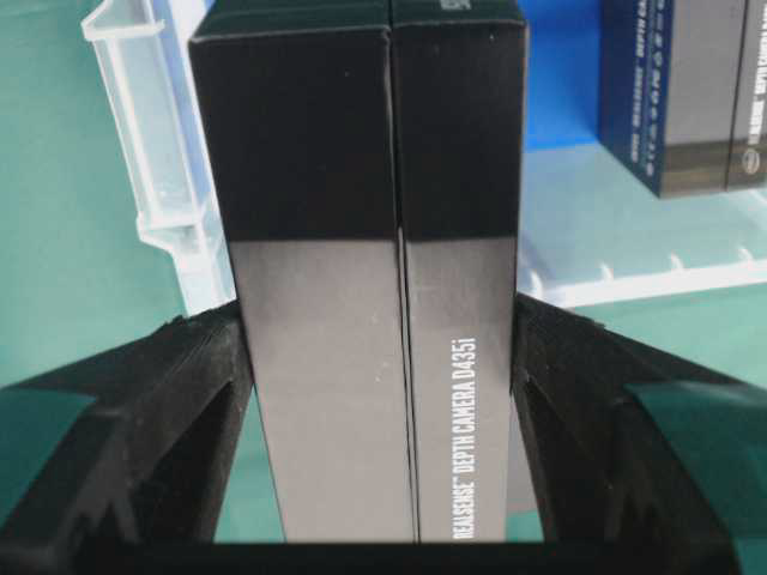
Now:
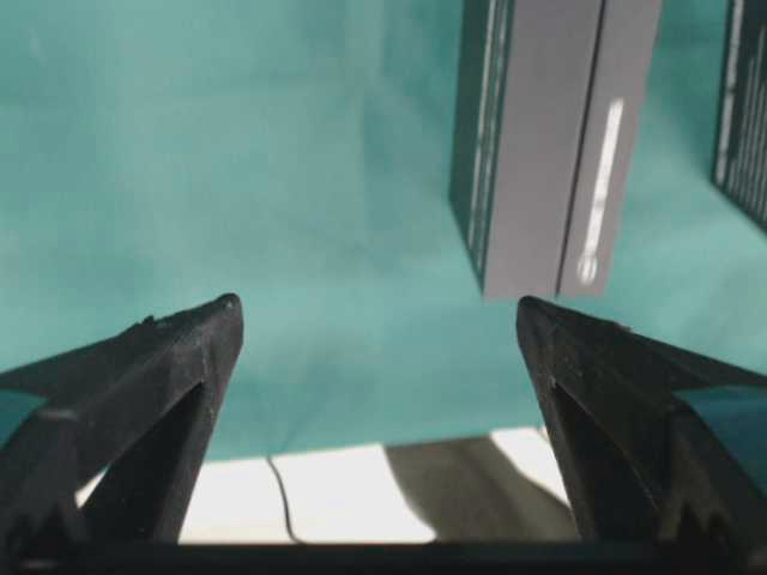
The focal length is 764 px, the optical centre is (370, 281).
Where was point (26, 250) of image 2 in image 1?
out of view
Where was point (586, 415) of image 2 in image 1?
on the gripper
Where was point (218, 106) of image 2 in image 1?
hidden
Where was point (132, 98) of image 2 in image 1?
hidden
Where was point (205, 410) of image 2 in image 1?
on the gripper
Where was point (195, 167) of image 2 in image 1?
hidden
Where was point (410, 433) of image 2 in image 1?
out of view
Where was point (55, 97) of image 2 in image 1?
out of view
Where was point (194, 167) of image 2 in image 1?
hidden
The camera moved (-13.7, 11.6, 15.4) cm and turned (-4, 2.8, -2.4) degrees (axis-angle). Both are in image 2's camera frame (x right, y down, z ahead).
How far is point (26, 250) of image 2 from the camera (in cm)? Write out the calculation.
Match in image 1: out of view, so can't triangulate
Estimated depth ≈ 38.1 cm
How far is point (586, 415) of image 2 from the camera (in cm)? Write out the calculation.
Match in image 1: it moves with the camera, so can't triangulate
Estimated depth ≈ 13.7 cm
